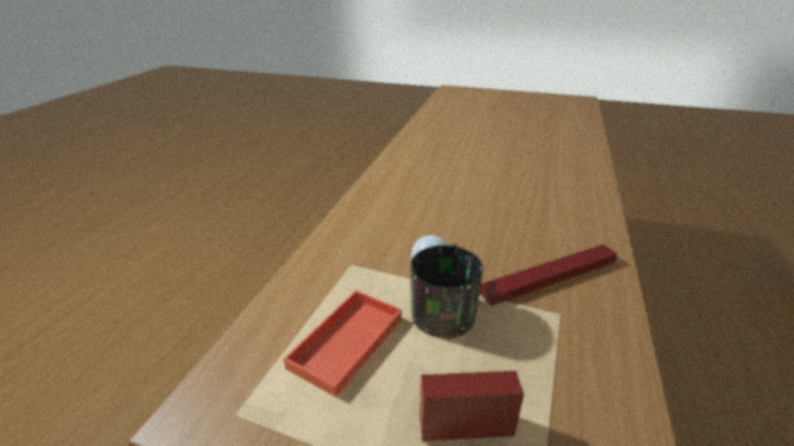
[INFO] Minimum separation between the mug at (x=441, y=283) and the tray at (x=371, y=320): 13 millimetres
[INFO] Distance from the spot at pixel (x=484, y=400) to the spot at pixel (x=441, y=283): 241 millimetres
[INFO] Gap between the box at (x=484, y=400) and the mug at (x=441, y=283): 113 millimetres
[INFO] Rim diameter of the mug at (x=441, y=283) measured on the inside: 94 millimetres
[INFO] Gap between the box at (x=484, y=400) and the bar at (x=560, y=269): 177 millimetres
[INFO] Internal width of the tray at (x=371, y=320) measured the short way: 74 millimetres
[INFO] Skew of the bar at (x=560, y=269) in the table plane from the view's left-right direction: 25 deg
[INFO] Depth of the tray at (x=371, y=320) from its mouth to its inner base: 17 millimetres
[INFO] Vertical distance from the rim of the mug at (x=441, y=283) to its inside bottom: 85 millimetres
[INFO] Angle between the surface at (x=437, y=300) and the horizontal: 89 deg
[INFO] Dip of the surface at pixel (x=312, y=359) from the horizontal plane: 0 deg
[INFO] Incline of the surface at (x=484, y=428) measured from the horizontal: 90 deg
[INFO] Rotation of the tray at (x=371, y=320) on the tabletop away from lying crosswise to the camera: 59 deg
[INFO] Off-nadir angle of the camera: 58 deg
